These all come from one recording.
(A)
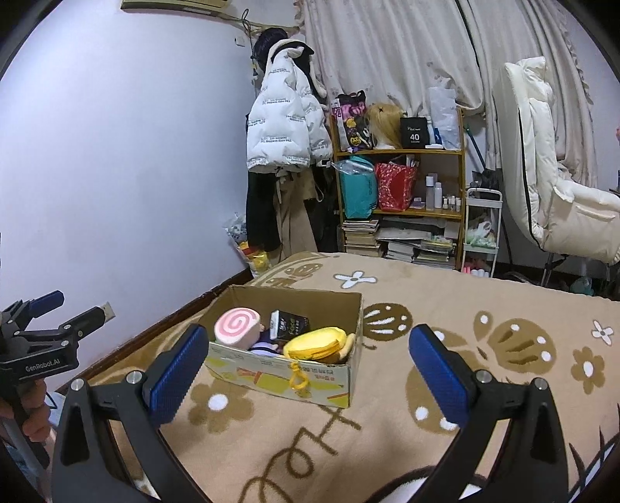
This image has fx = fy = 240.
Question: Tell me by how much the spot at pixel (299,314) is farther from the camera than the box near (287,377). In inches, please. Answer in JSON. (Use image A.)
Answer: {"result_in": 5.1}

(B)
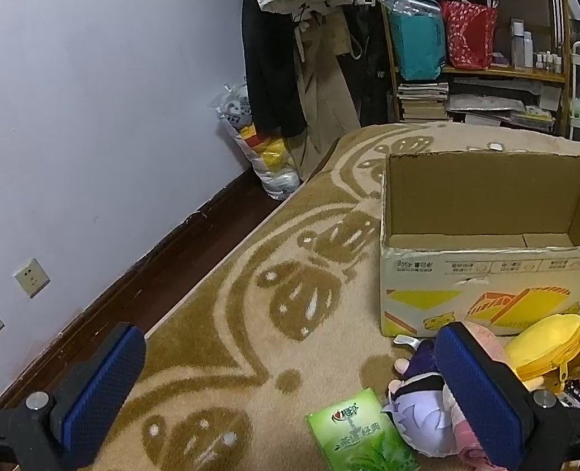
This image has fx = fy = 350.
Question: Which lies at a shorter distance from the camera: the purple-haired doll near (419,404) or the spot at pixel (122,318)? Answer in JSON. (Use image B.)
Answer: {"result": "purple-haired doll near (419,404)"}

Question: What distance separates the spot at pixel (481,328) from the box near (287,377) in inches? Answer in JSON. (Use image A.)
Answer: {"result_in": 14.8}

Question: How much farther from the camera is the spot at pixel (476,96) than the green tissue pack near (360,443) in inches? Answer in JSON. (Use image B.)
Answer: {"result_in": 35.2}

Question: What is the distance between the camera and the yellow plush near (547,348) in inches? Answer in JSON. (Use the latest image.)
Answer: {"result_in": 7.4}

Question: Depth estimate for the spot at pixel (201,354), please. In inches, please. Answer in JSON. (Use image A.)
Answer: {"result_in": 3.7}

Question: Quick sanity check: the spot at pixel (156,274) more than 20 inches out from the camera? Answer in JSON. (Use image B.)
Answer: {"result": true}

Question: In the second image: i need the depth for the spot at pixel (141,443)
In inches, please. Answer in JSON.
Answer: {"result_in": 9.8}

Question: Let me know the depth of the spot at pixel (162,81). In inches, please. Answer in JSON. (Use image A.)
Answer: {"result_in": 33.2}

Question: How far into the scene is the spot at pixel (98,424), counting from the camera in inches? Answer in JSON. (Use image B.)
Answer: {"result_in": 2.6}

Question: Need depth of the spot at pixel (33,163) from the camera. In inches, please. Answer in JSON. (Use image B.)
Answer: {"result_in": 29.1}

